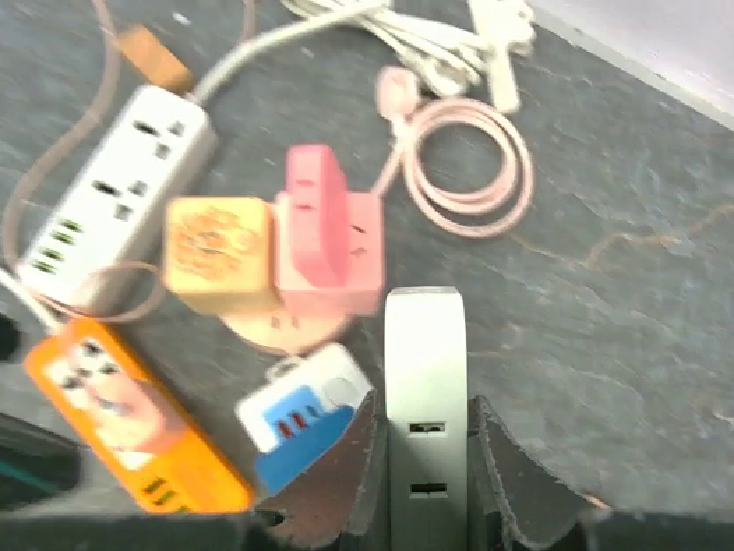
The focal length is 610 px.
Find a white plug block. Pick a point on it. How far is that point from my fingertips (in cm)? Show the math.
Where the fingertips would meet: pixel (432, 404), depth ≈ 15.0 cm
White plug block: pixel (103, 229), depth ≈ 38.5 cm
Ahead = object depth - fingertip depth = 38.5 - 15.0 = 23.5 cm
Right of the fingertips ≈ -21.4 cm
Down from the fingertips ≈ -8.6 cm
Total distance = sqrt(ahead^2 + right^2 + down^2) = sqrt(23.5^2 + (-21.4)^2 + (-8.6)^2) = 32.9 cm
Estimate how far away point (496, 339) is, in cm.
43.3
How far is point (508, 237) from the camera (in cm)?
45.1
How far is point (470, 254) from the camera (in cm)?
44.4
